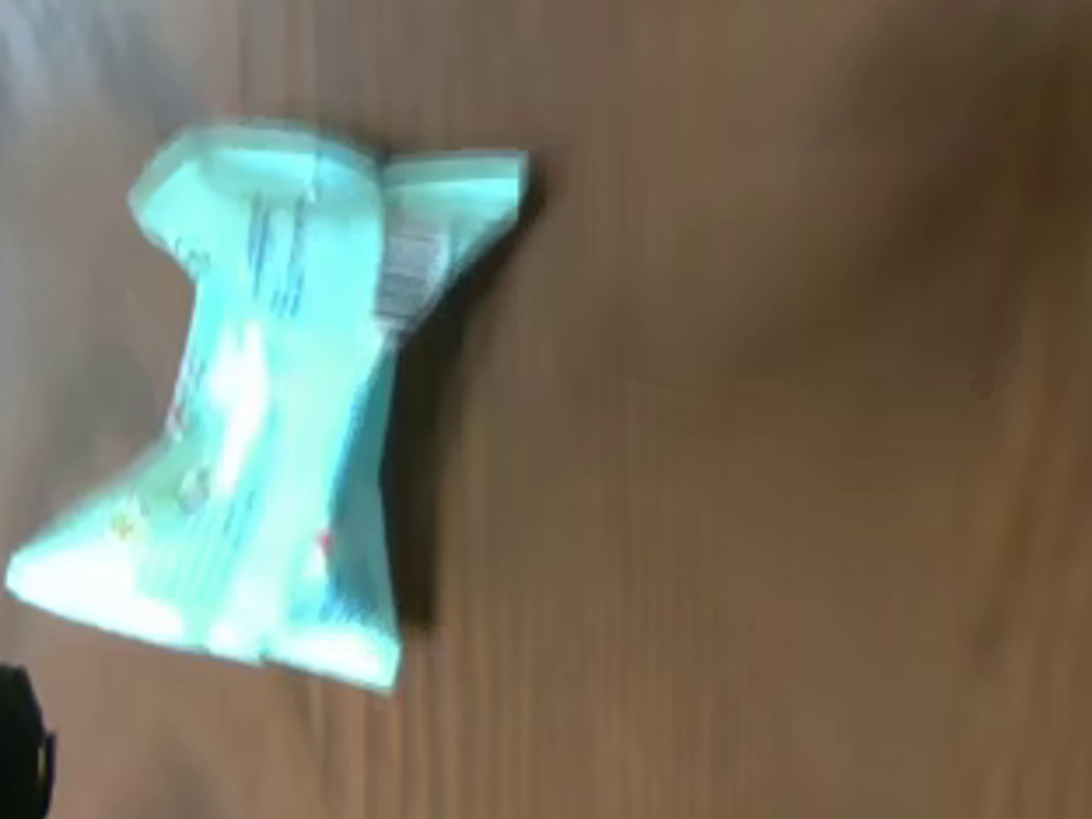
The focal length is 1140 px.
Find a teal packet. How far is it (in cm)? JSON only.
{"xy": [211, 558], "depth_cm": 23.6}
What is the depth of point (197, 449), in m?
0.233
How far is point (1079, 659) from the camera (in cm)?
32.8
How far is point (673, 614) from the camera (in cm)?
30.1
